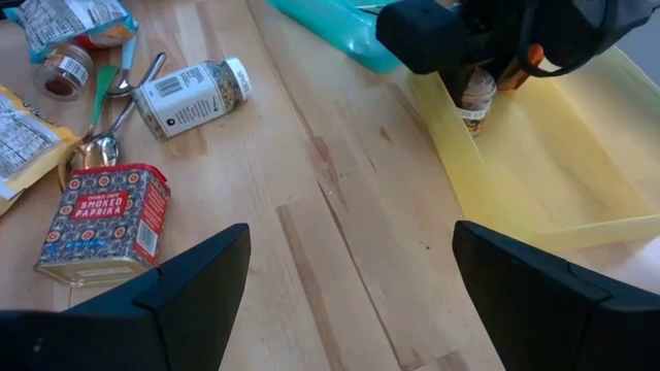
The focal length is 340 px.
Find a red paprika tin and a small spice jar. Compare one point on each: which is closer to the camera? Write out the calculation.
Red paprika tin: pixel (99, 250), depth ≈ 22.3 cm
Small spice jar: pixel (63, 72), depth ≈ 34.0 cm
Comparison: 22.3 < 34.0
Closer: red paprika tin
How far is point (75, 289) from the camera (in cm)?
25.3
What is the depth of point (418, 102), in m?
0.369
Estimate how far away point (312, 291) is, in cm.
25.5
